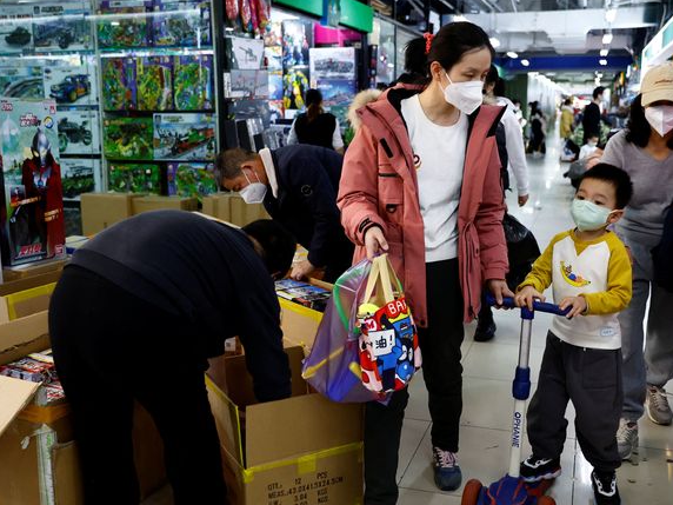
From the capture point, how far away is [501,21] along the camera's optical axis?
1774cm

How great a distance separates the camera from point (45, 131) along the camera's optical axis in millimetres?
4249

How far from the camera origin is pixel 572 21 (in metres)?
16.7

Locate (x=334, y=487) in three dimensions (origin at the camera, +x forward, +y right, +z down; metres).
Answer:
(2.43, -0.01, 0.80)

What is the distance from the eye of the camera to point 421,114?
227cm

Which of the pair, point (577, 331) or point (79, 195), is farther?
point (79, 195)

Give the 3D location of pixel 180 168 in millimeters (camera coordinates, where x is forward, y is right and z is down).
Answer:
(6279, -1363, -731)

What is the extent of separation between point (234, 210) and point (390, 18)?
8638 mm

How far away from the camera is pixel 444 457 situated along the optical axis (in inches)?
105

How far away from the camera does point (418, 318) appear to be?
2.30 meters

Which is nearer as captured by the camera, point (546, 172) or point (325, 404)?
point (325, 404)

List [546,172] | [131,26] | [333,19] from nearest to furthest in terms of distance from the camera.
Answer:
[131,26], [333,19], [546,172]

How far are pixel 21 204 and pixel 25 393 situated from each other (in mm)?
2409

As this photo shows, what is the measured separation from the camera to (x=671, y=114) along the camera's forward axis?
8.52 feet

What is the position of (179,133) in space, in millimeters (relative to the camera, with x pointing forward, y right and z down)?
(6213, -1359, -1029)

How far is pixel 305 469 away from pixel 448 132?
3.90 feet

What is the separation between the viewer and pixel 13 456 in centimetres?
221

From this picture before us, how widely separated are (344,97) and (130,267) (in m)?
8.87

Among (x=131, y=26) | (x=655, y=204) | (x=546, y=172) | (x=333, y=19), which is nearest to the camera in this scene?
(x=655, y=204)

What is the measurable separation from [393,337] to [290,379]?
0.40 metres

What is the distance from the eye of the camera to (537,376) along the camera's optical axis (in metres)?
3.79

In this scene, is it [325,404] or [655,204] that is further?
[655,204]

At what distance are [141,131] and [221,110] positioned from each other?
828 millimetres
